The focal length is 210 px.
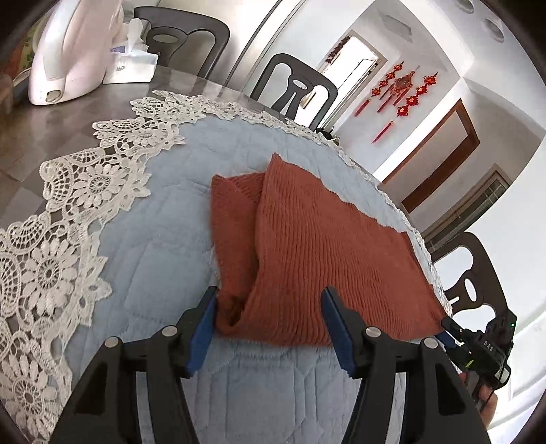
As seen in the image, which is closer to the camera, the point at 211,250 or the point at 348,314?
the point at 348,314

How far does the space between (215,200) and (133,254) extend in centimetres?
7.2

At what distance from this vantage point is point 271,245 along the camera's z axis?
0.145 meters

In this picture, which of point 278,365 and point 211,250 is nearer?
point 278,365

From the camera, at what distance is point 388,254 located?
25.6cm

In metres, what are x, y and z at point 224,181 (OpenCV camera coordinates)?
(-0.037, -0.043, 0.162)

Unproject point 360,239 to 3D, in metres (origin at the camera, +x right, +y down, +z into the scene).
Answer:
(0.105, 0.006, 0.227)

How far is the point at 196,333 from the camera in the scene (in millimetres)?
73

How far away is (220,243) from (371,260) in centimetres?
16.7

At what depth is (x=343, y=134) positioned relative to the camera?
295.1 cm

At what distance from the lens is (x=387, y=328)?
0.533 ft

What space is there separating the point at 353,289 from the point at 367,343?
106 millimetres

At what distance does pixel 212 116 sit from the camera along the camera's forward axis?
26.4 centimetres

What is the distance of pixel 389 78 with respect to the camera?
2142 mm

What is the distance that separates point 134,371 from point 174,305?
5.1 centimetres

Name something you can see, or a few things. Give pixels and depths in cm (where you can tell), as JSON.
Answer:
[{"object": "white appliance", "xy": [71, 51]}, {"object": "blue quilted table cover", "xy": [153, 259], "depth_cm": 11.4}, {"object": "tissue box", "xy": [133, 61]}, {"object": "rust-orange knitted garment", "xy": [317, 249], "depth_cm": 16.9}]

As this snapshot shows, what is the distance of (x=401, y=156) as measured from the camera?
1.978 metres

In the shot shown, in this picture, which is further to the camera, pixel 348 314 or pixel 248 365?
pixel 248 365
